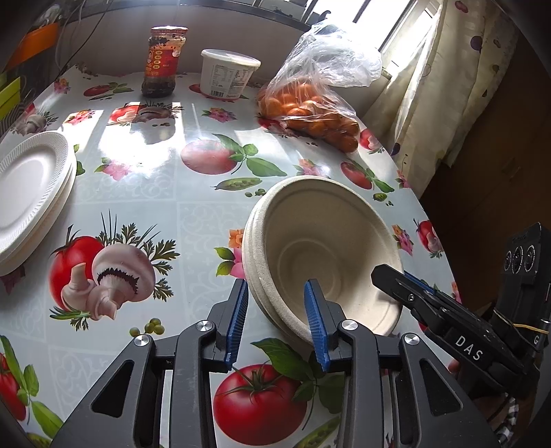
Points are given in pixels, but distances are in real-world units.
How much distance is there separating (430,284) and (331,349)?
0.299 m

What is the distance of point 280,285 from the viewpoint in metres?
0.153

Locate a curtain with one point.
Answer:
(448,86)

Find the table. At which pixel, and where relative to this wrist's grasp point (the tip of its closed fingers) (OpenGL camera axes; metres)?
(155, 193), offset (-0.113, 0.071, -0.047)

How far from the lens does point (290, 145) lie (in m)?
0.316

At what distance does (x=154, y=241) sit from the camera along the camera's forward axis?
0.500 feet

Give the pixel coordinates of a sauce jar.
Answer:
(164, 62)

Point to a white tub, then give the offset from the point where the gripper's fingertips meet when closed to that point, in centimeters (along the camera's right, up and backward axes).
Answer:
(227,74), offset (-8.3, 31.6, -16.6)

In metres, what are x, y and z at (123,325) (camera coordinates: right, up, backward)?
(-0.104, -0.065, -0.109)

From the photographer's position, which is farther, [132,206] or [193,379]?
[132,206]

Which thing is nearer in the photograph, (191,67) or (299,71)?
(299,71)

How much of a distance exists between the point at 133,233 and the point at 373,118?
76.7 centimetres

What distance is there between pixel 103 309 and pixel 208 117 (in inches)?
11.69

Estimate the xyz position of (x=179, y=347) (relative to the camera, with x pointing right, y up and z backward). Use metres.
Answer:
(-0.035, -0.043, -0.065)

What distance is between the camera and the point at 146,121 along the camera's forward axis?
232 mm

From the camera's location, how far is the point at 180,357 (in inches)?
2.33

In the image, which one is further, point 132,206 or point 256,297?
point 132,206

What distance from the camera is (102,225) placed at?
0.138 m

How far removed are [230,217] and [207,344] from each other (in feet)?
0.443

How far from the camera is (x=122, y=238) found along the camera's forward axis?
0.465 ft

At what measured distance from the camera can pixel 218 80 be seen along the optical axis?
304 millimetres
